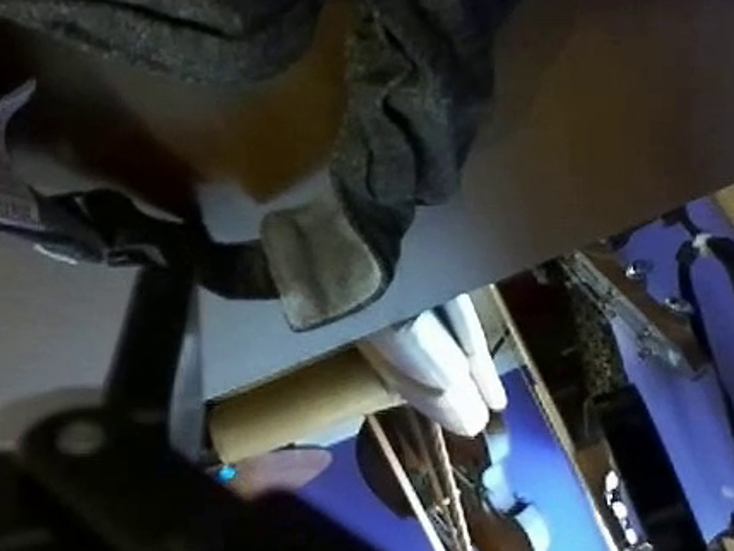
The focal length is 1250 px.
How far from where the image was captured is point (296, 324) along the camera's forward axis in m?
0.412

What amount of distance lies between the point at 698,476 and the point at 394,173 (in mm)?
698

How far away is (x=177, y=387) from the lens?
13.0 centimetres

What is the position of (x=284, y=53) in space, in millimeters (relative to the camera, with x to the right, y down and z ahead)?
(-17, -46, 257)

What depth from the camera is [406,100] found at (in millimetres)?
307

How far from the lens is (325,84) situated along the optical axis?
362 millimetres

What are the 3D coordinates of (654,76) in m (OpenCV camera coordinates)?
(0.099, -0.069, 0.433)

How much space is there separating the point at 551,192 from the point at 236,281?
14.3cm

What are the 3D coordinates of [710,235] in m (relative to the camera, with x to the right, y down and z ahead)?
(0.229, -0.028, 0.851)

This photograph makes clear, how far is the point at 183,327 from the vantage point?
136mm

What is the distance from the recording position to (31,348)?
46.5 cm

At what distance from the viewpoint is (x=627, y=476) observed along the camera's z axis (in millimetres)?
1059

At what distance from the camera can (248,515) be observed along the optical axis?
0.098m

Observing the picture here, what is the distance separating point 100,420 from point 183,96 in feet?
0.779

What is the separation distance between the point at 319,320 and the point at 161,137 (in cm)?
8.4

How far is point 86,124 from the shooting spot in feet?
1.128

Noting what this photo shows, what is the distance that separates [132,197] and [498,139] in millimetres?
130
